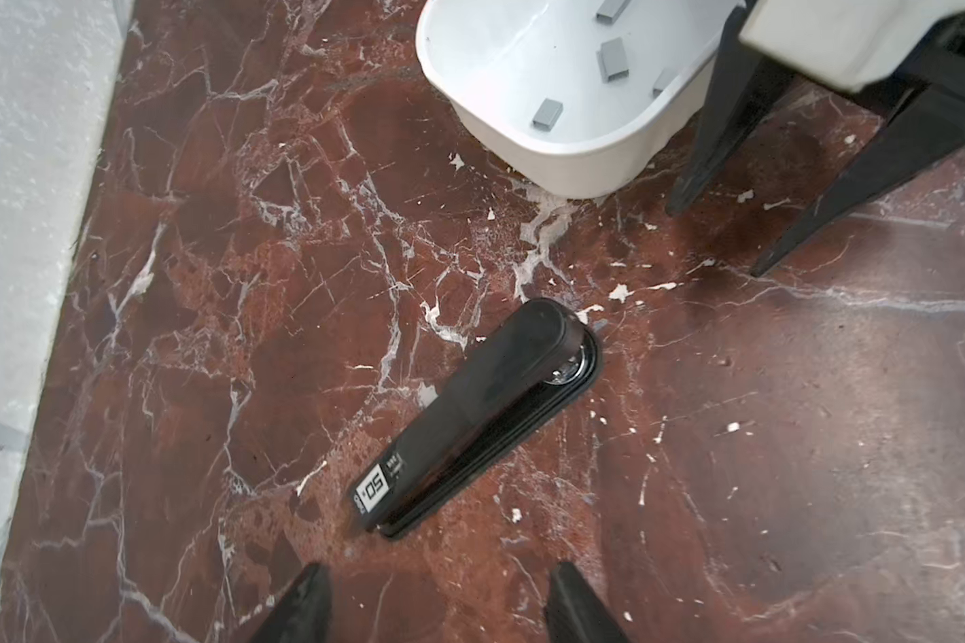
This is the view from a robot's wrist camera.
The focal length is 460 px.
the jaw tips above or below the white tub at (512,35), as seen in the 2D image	below
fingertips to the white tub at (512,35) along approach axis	0.316 m
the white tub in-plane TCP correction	right by 0.056 m / up by 0.115 m
